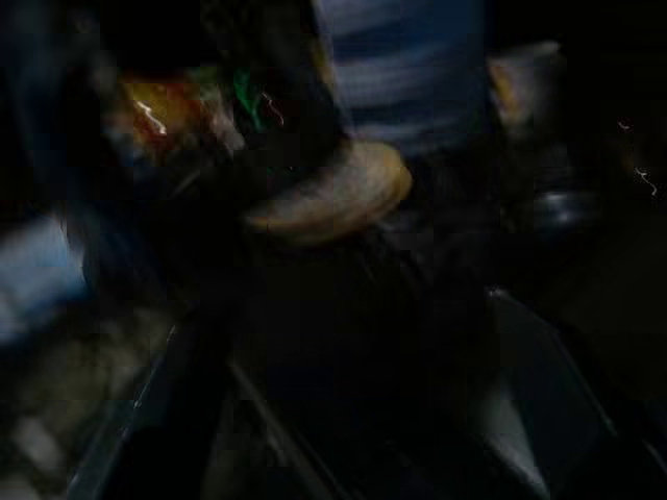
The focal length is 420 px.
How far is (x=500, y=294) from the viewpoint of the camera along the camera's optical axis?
107mm

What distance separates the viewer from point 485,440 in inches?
8.50

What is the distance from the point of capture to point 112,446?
62mm

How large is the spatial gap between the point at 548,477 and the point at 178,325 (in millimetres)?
77

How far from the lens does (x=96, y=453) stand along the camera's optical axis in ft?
0.201

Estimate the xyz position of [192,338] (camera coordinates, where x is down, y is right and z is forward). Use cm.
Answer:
(1.9, -2.8, 8.2)

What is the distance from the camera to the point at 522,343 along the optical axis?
93 mm

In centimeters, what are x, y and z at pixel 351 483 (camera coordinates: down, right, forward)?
(12.4, 0.9, 21.5)

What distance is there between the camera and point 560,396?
0.255 ft

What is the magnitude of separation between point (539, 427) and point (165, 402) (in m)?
0.071

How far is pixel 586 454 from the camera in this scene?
0.227 feet

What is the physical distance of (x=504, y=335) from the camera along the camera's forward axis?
102 mm

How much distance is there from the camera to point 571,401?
7.4cm

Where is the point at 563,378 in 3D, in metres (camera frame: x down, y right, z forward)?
(0.025, 0.042, 0.077)
